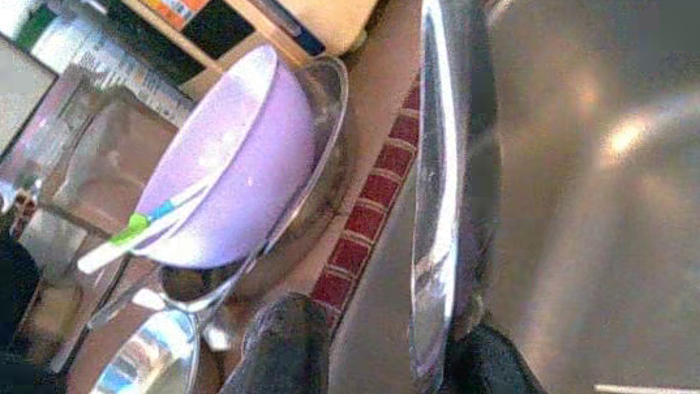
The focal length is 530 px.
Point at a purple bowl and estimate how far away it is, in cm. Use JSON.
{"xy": [245, 140], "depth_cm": 25.1}
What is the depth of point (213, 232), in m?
0.266
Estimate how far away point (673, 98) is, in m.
0.297
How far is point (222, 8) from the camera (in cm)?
32.5
